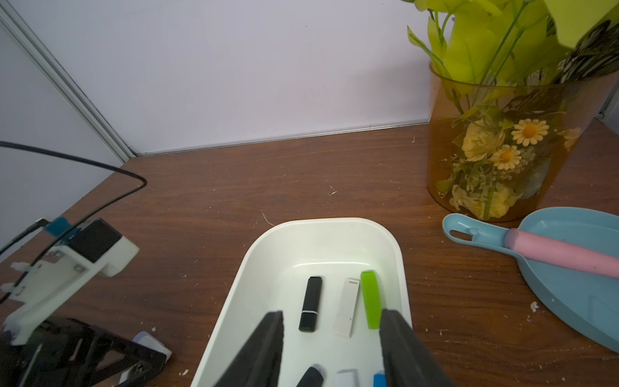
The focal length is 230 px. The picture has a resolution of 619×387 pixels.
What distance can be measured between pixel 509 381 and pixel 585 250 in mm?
142

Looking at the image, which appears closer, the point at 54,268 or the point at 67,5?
the point at 54,268

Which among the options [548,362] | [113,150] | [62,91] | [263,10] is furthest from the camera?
[113,150]

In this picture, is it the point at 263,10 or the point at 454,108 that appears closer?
the point at 454,108

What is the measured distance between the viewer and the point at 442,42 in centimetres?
22.4

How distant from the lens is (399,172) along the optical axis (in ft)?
1.339

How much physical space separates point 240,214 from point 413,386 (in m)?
0.399

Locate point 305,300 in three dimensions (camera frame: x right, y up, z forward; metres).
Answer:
(-0.004, -0.114, 0.266)

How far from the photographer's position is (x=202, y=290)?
33.6 cm

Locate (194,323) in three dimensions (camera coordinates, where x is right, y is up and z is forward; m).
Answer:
(-0.145, -0.154, 0.303)

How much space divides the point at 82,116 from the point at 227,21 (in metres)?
0.530

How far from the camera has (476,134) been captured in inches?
9.35

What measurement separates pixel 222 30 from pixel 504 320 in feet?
2.056

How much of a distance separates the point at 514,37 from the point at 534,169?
134mm

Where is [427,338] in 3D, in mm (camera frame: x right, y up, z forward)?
(116, -132, 220)

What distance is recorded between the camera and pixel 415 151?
441 millimetres

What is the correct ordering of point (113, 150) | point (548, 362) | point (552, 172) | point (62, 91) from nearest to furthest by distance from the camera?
point (548, 362), point (552, 172), point (62, 91), point (113, 150)

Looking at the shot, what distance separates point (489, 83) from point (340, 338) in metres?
0.278

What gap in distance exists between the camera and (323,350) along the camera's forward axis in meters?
0.235

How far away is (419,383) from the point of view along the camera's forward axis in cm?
6.7

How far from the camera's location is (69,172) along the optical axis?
0.653 m

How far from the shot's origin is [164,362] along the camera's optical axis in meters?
0.253

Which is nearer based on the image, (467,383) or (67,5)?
(467,383)
